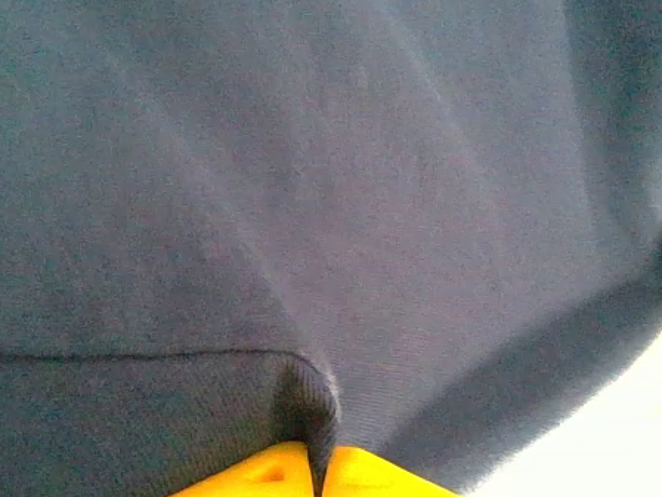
Need to know the nearer one: point (148,145) or point (356,337).
=> point (148,145)
Need to know the nearer one: point (566,364) or point (495,82).
=> point (495,82)
Need to know the nearer one: point (322,113) or point (517,373).
=> point (322,113)
What's the as-the-crow-flies distance from point (356,337) to point (148,145)? Use cm. Digits only.
=> 7.3
Point (424,28) is how far from the camera? Use cm. Digits only.
=> 16.0
Please determine how far apart point (566,364) and point (424,28) are. Use cm. Digits only.
=> 13.6
